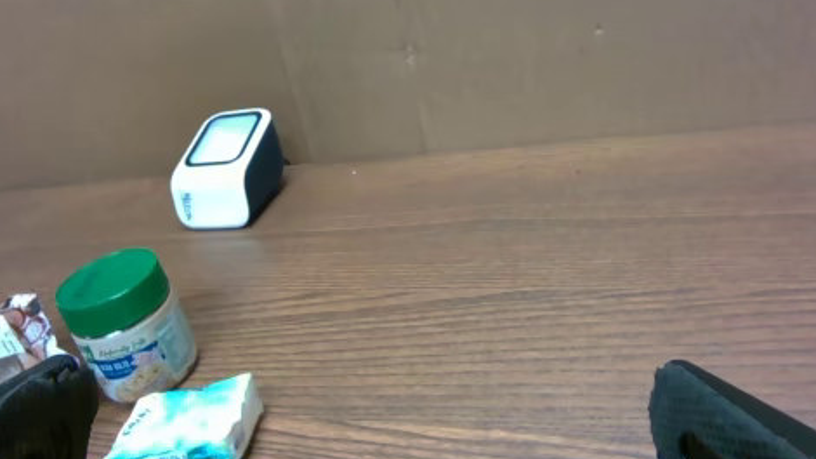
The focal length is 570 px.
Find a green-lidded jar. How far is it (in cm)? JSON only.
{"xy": [120, 310], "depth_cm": 34.4}
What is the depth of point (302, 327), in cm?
41.2
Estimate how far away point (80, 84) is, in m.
0.757
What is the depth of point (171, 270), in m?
0.531
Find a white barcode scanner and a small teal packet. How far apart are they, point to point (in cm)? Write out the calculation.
White barcode scanner: pixel (224, 185), depth ≈ 56.1 cm
Small teal packet: pixel (186, 432), depth ≈ 30.3 cm
Gap across the image ≈ 14.1 cm
Depth gap = 56.1 − 30.3 = 25.8 cm
Total distance = √(gap across the image² + depth gap²) = √(14.1² + 25.8²) = 29.4 cm
